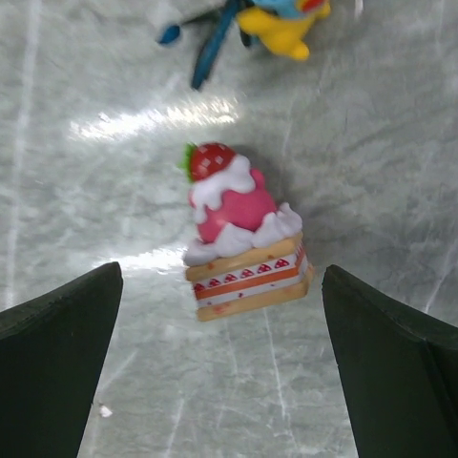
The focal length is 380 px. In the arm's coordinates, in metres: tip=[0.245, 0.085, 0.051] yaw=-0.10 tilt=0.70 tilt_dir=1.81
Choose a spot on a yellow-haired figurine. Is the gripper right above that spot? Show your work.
Yellow-haired figurine: at (281, 23)
Where the gripper would land: (219, 272)
Gap right in the image ≈ 0.021 m
Gap up in the image ≈ 0.093 m
Image right, in the arm's axes = (cos(yaw), sin(yaw)) = (cos(-0.10), sin(-0.10)) = (0.995, -0.100)
Image up, in the arm's axes = (-sin(yaw), cos(yaw)) = (0.100, 0.995)
Move = gap right · image right + gap up · image up = 0.021 · (0.995, -0.100) + 0.093 · (0.100, 0.995) = (0.030, 0.090) m
Target = tip + move = (0.245, 0.085) + (0.030, 0.090) = (0.275, 0.175) m
Distance to move = √(0.030² + 0.090²) = 0.095 m
Lined up (within 0.02 m)? 0.095 ≥ 0.02, so no
